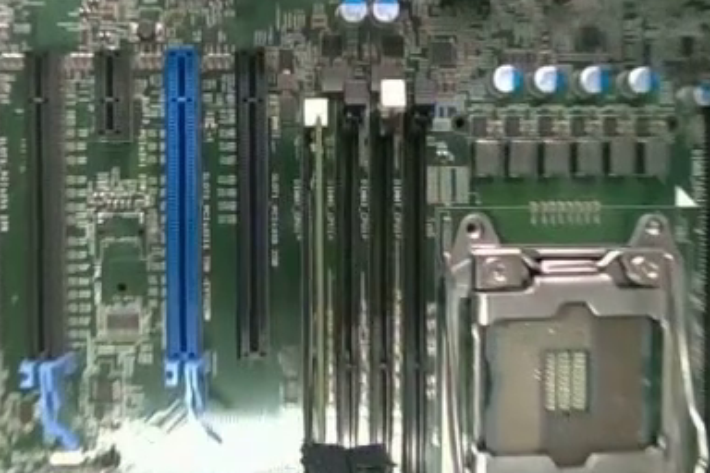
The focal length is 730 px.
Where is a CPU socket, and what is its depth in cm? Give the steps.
Location: (574, 422)
Edges: (440, 377), (692, 377)
Size in pixels = 692 - 440 = 252 px
Actual size ≈ 7.7 cm
Distance from the camera = focal length × actual size / size in pixels = 730 × 7.7 / 252 = 22.3 cm
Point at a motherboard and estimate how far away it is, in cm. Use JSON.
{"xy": [178, 200], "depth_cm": 21.1}
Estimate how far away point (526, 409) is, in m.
0.221
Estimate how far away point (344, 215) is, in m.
0.219
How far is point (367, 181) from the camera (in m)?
0.219
